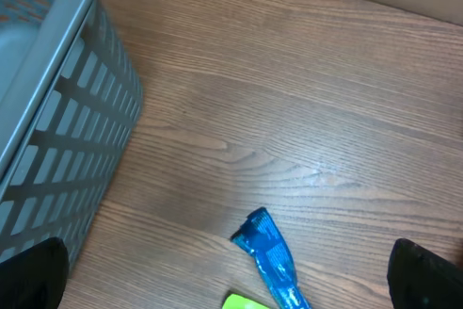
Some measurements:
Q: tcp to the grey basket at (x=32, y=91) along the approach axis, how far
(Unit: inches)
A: 3 inches
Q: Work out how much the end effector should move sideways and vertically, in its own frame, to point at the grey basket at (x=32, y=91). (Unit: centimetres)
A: left 9 centimetres, up 3 centimetres
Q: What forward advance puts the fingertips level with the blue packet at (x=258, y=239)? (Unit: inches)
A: 9 inches
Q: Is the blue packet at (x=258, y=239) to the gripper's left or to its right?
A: right
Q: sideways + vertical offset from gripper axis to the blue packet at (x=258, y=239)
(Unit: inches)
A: right 2 inches, down 8 inches
